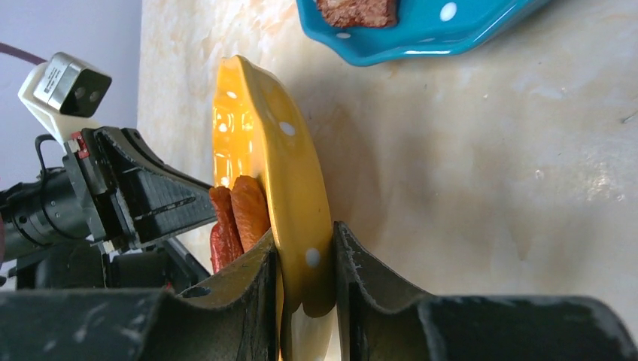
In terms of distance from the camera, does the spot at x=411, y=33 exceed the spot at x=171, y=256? no
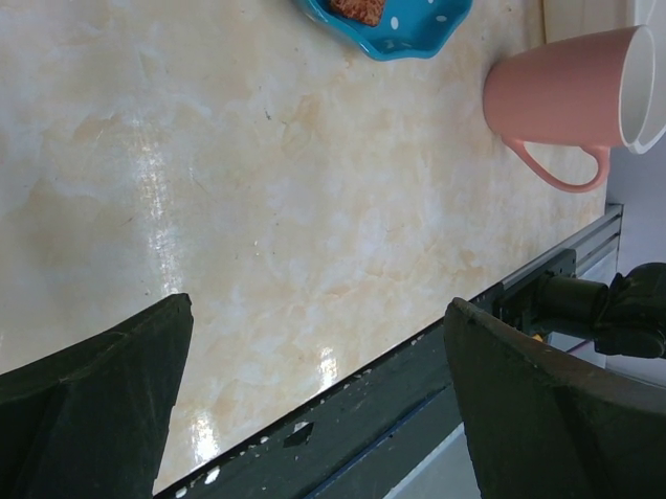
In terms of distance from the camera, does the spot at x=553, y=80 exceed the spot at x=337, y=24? yes
